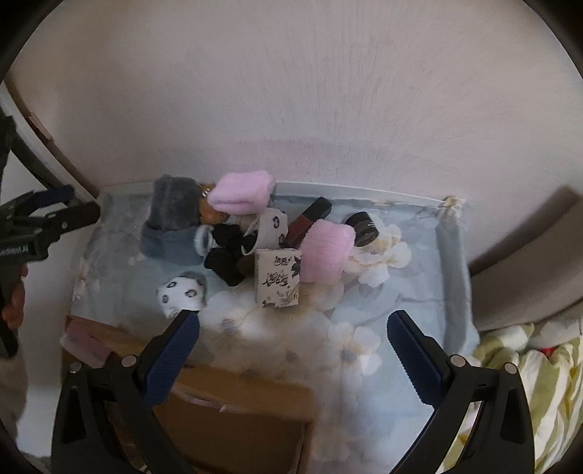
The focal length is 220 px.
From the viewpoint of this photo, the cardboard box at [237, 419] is 8.1 in away.
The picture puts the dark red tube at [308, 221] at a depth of 11.3 in.
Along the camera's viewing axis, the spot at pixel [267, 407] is 5.5 in out.
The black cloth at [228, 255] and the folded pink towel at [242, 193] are 3.0 in apart.
